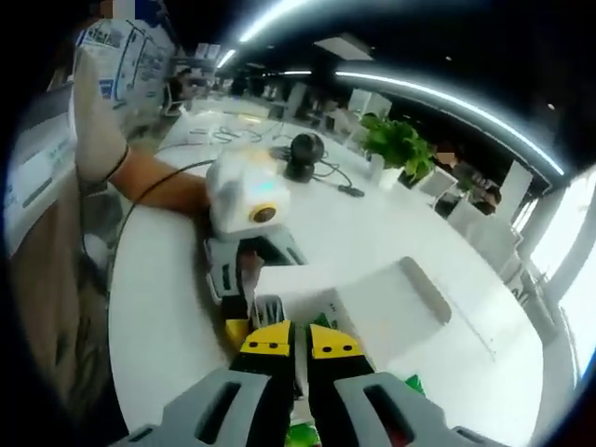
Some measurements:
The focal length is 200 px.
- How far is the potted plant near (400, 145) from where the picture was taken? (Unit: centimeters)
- Approximately 64.1 centimeters.
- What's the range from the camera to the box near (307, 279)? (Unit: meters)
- 0.165 meters.
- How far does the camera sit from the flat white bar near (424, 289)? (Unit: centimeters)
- Its depth is about 15.5 centimeters.
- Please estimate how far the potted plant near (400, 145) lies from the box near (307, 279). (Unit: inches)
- Around 27.4 inches.
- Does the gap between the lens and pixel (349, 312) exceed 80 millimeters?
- yes
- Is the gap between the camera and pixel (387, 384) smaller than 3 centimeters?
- no
